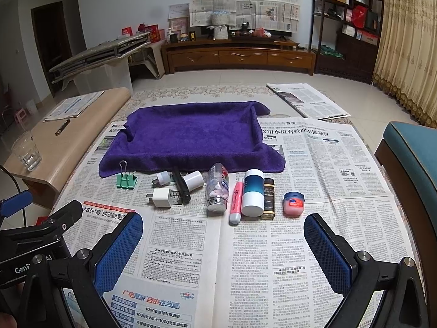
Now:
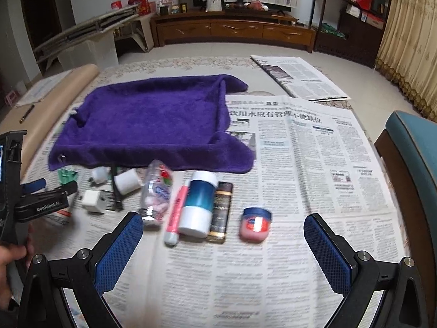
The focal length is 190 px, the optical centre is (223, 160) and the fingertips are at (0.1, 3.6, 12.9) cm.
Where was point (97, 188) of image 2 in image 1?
[161, 188]
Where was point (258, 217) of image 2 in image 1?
[296, 198]
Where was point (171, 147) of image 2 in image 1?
[226, 154]
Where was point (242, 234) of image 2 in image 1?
[285, 212]
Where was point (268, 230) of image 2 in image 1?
[303, 207]
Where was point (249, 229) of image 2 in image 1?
[291, 206]
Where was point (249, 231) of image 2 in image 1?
[291, 208]
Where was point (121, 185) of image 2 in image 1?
[188, 183]
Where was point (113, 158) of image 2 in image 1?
[175, 164]
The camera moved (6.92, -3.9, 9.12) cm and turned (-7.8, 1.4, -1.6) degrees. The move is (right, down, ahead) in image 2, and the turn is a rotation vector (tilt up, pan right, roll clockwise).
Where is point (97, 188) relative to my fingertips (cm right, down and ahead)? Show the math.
Match in image 1: (161, 188)
Lens distortion: too large to triangulate
Depth by eye ~ 24.4 cm
Right of the camera ~ -19.5 cm
Down from the camera ~ 4.4 cm
Offset = (right, down, depth) - fingertips = (-19.5, 4.4, 24.4) - (0.1, 3.6, 12.9) = (-19.6, 0.8, 11.5) cm
Would closing now pinch that exact spot? no
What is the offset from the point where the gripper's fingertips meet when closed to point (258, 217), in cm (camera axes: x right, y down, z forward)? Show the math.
Match in image 1: (296, 198)
Lens distortion: small
Corrected for the turn = (296, 198) rotated by (7.8, -1.4, 1.6) degrees = (289, 173)
Disparity in y = 173 - 217 = -44 px
Pixels from centre = 173 - 160 = 13 px
Depth = (focal length * move down - pixels from centre * move ahead) / disparity = (190 * (-3.9) - 13 * 9.12) / (-44) = (-741 - 118.56) / (-44) = -859.56 / (-44) = 19.5 cm
Right of the camera ~ 3.8 cm
Down from the camera ~ 6.2 cm
Offset = (right, down, depth) - fingertips = (3.8, 6.2, 19.5) - (0.1, 3.6, 12.9) = (3.7, 2.6, 6.6) cm
Would closing now pinch that exact spot? no
